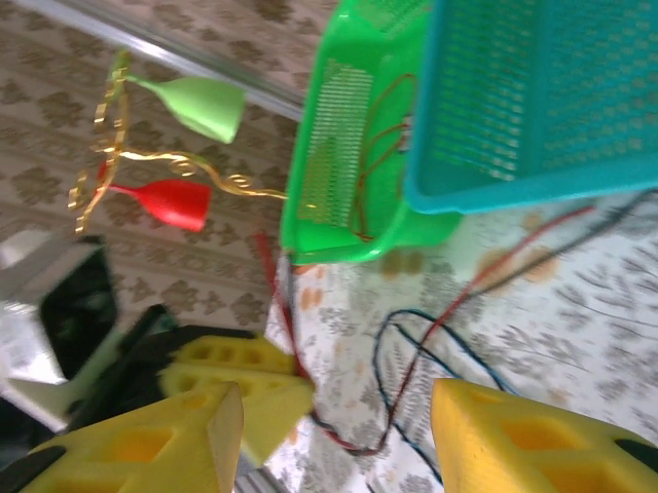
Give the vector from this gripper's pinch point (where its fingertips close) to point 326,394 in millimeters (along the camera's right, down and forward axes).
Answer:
(-9, 162, 439)

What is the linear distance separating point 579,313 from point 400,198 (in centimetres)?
25.0

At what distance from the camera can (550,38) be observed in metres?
0.349

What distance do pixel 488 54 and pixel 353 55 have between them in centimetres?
29.2

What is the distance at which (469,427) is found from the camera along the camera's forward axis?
0.232 feet

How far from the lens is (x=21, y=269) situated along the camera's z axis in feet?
0.469

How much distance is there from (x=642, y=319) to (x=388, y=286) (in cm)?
26.1

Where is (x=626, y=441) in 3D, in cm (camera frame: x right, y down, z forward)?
(4.7, 3.1, 6.4)

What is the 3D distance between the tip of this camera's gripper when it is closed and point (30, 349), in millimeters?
122

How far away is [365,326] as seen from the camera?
1.623ft

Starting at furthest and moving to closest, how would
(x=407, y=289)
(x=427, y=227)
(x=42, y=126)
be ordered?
(x=42, y=126), (x=407, y=289), (x=427, y=227)

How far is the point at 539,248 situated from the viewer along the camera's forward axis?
31.8 centimetres

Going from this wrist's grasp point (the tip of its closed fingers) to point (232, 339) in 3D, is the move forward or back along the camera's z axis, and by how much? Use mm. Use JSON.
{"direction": "forward", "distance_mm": 105}

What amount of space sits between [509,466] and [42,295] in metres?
0.148

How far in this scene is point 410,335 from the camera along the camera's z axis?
0.421 meters

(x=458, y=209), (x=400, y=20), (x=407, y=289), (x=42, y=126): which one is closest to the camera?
(x=458, y=209)

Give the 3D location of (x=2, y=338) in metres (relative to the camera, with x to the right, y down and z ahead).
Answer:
(-0.118, 0.033, 0.143)

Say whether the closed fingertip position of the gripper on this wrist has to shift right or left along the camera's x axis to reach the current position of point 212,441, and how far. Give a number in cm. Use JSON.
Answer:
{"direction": "left", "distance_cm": 2.3}

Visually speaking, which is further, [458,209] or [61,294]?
[458,209]

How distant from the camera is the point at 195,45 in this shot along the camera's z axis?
774 mm

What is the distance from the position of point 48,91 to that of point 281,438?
2.555 ft

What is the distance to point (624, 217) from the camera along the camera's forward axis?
26.8cm

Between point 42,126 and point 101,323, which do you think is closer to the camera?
point 101,323

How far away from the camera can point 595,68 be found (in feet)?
1.011

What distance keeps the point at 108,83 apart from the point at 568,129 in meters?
0.760

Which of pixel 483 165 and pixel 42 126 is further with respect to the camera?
pixel 42 126

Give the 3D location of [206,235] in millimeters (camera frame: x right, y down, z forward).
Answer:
(-252, -21, 803)
